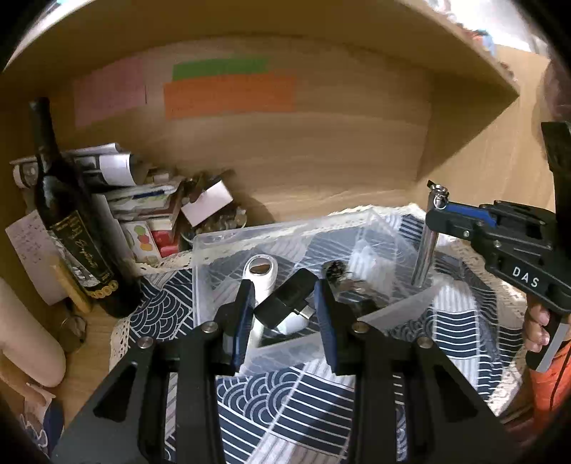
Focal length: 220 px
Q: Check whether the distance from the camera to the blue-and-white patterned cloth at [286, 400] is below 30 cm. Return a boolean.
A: True
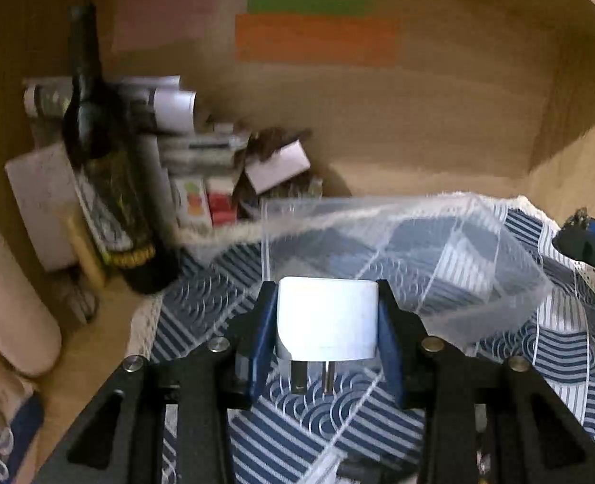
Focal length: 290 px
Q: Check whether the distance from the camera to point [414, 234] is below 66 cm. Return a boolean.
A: True
